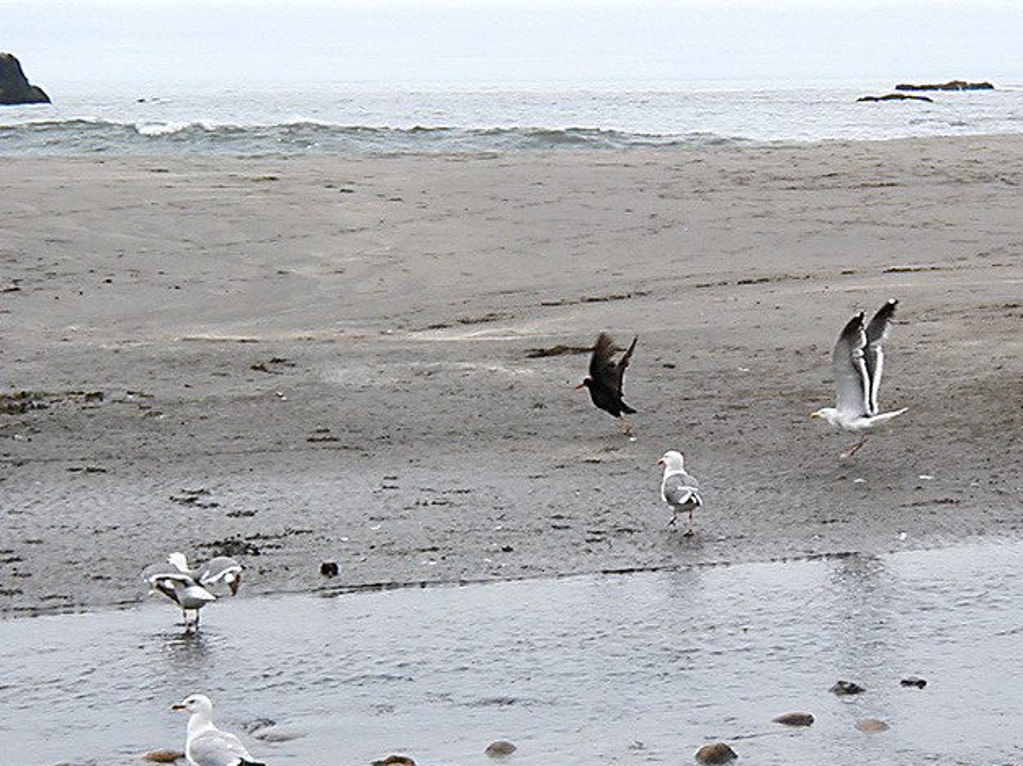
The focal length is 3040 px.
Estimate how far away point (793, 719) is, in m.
12.227
